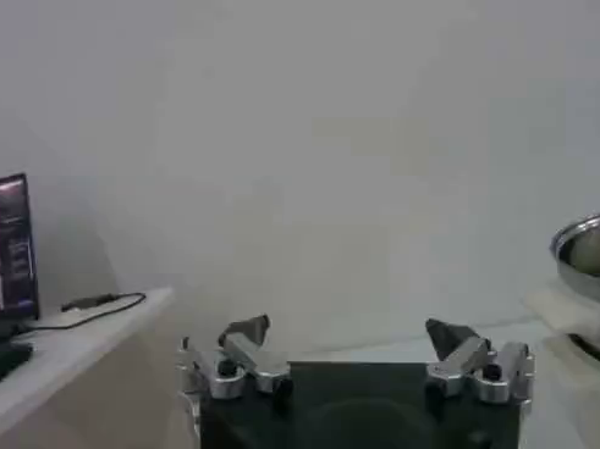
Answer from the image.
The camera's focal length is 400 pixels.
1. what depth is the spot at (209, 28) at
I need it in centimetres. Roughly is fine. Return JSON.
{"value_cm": 70}
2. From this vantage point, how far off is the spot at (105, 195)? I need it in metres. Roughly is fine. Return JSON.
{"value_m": 0.82}
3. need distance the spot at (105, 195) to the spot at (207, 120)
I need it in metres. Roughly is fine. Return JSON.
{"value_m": 0.27}
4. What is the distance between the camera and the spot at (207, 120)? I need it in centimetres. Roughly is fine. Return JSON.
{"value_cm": 73}
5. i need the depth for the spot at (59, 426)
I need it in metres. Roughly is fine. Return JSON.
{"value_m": 0.99}
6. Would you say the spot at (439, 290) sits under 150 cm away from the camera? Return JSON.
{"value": true}
